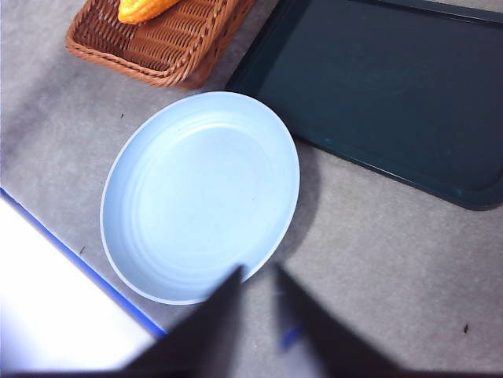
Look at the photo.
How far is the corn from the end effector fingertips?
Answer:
387 mm.
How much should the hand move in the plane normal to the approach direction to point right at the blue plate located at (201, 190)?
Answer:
Left 55 mm; down 54 mm.
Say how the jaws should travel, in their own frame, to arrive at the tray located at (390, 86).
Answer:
Right 112 mm; up 43 mm; forward 210 mm.
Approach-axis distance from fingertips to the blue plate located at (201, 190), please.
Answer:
213 mm.
